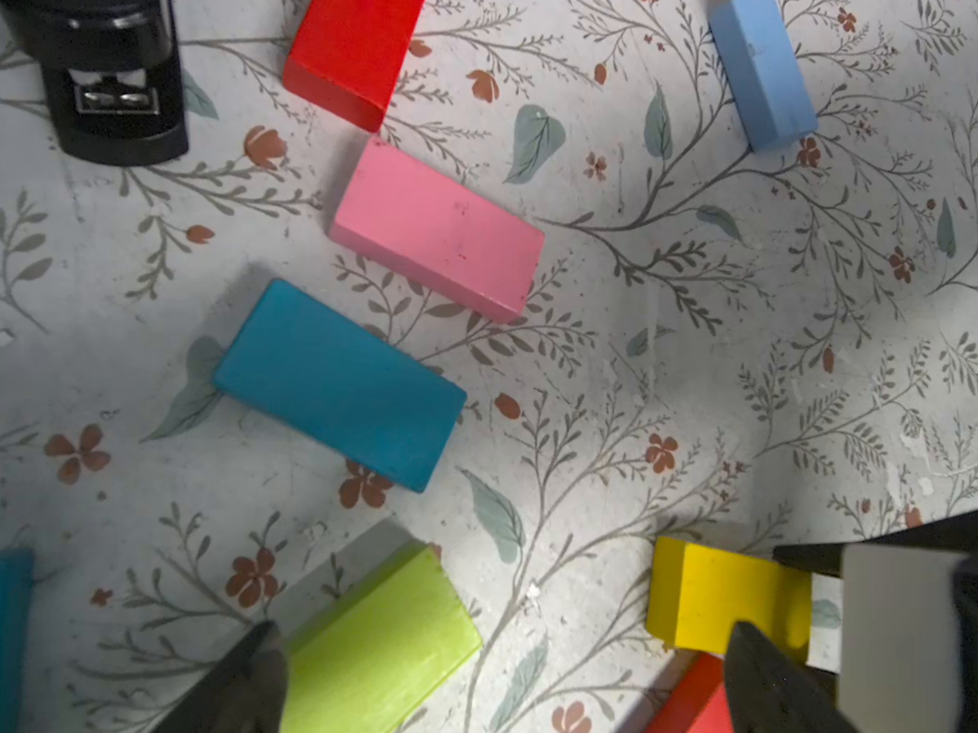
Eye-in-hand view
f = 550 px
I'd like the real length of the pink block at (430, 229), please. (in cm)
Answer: 5.9
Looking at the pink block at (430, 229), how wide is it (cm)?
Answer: 3.0
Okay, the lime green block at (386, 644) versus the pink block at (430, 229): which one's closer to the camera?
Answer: lime green block
